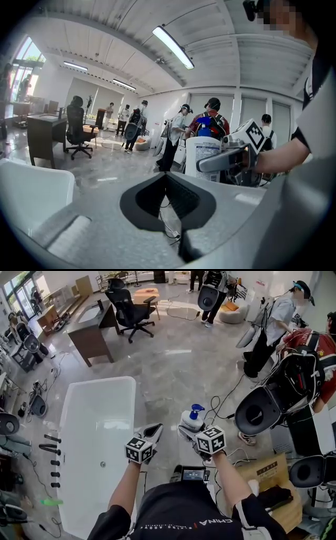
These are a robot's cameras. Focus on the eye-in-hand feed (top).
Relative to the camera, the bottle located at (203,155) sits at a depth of 0.16 m.
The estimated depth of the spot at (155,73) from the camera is 2.57 m.
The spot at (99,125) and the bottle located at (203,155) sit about 5.38 m from each other.
